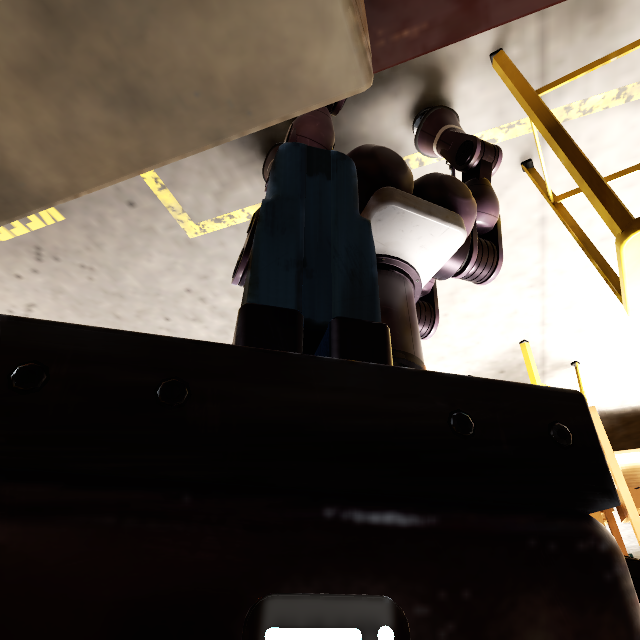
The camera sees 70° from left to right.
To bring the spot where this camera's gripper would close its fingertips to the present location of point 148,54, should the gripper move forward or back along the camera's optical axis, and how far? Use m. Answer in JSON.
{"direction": "forward", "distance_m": 0.085}

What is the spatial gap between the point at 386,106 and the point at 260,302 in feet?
4.262

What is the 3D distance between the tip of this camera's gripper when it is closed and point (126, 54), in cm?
15.1

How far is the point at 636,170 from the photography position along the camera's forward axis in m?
1.133

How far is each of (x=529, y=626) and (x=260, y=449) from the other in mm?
40

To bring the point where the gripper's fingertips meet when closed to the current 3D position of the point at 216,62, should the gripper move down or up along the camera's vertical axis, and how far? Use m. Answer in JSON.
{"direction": "up", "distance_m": 0.088}

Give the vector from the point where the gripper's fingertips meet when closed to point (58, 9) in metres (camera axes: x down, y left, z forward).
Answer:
(-0.102, 0.108, 0.071)

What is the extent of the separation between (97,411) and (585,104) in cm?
149.8

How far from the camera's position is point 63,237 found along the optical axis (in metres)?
1.610

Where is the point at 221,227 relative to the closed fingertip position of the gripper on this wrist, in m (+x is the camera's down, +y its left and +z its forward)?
(-0.284, 0.332, 1.440)

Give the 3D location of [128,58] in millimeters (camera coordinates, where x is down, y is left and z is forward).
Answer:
(-122, 89, 214)

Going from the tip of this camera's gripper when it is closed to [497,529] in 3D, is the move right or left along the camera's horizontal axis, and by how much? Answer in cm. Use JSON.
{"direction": "right", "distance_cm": 2.9}

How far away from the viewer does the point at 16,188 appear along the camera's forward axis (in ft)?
0.889

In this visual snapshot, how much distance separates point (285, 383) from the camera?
0.220ft

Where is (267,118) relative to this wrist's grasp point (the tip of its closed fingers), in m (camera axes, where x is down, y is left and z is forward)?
(-0.071, 0.022, 0.109)

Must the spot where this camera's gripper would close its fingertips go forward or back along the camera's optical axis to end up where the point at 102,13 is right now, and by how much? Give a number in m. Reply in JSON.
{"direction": "forward", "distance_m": 0.072}

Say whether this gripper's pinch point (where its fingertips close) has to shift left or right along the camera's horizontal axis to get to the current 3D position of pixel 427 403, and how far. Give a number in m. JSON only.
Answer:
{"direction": "right", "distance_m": 0.022}

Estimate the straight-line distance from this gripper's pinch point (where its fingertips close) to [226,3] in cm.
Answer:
12.9

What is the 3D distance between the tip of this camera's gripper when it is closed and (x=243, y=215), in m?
1.455

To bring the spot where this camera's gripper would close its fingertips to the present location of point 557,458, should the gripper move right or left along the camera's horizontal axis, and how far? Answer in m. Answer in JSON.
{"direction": "right", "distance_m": 0.042}
